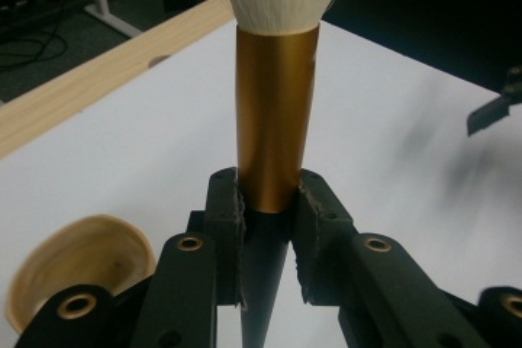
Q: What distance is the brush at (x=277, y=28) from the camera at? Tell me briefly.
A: In camera coordinates, the brush at (x=277, y=28) has a depth of 6.5 cm.
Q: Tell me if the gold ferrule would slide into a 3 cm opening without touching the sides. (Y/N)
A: Y
